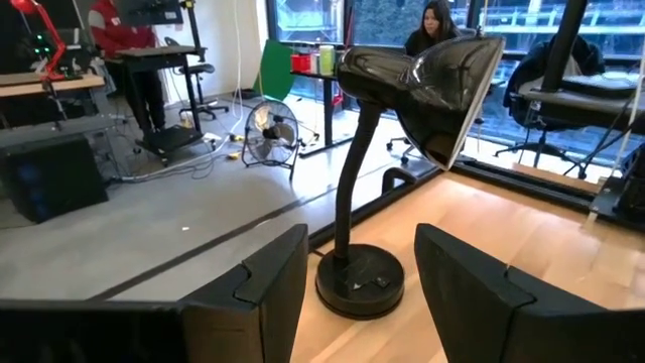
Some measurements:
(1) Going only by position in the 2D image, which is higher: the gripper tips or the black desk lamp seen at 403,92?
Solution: the black desk lamp seen at 403,92
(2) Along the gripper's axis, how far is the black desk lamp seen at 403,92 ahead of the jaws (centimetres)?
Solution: 24.1 cm
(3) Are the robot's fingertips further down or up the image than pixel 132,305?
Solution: up
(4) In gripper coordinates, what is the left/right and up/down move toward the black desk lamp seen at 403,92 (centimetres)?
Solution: right 6.7 cm and up 3.1 cm
